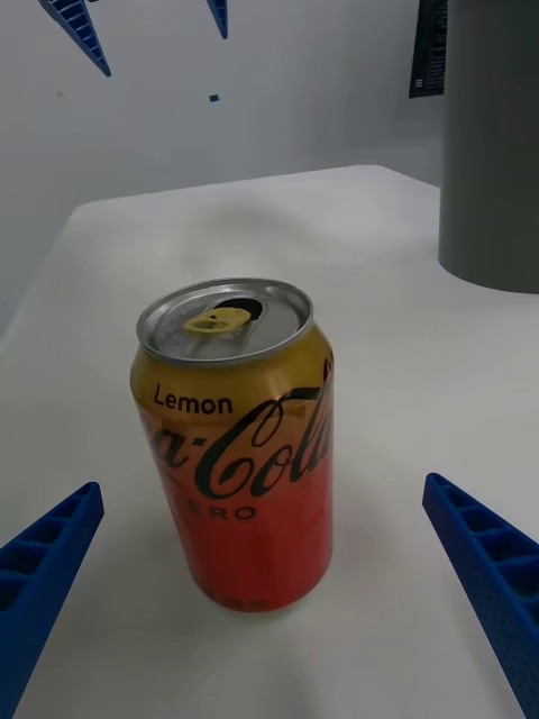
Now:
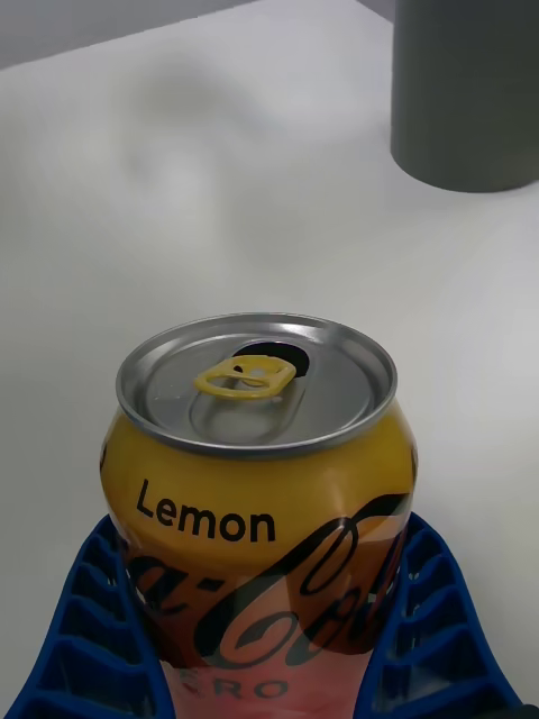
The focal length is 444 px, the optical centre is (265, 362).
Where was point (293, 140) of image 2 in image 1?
[343, 252]
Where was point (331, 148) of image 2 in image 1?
[381, 258]
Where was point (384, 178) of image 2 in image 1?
[435, 280]
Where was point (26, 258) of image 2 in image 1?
[70, 319]
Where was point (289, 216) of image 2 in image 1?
[338, 303]
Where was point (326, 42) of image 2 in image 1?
[373, 193]
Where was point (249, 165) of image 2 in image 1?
[300, 266]
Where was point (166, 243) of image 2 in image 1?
hidden
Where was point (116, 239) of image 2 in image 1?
hidden
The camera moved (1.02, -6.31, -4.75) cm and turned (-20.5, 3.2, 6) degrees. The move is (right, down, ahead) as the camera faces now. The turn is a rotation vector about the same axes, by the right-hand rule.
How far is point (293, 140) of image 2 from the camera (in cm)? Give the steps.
Match in image 1: (343, 252)
Lens distortion: small
Corrected for the turn = (343, 252) rotated by (20.5, -3.2, -6) degrees = (306, 52)
Shift in y = 52 − 140 = -88 px
Pixels from centre = 52 − 362 = -310 px
Depth = (focal length × move down − pixels from centre × move ahead) / shift = (444 × (-6.31) − (-310) × (-4.75)) / (-88) = (-2801.64 − 1472.5) / (-88) = -4274.14 / (-88) = 48.6 cm
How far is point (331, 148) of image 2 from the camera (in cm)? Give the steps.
Match in image 1: (381, 258)
Lens distortion: small
Corrected for the turn = (381, 258) rotated by (20.5, -3.2, -6) degrees = (350, 56)
Shift in y = 56 − 148 = -92 px
Pixels from centre = 56 − 362 = -306 px
Depth = (focal length × move down − pixels from centre × move ahead) / shift = (444 × (-6.31) − (-306) × (-4.75)) / (-92) = (-2801.64 − 1453.5) / (-92) = -4255.14 / (-92) = 46.3 cm
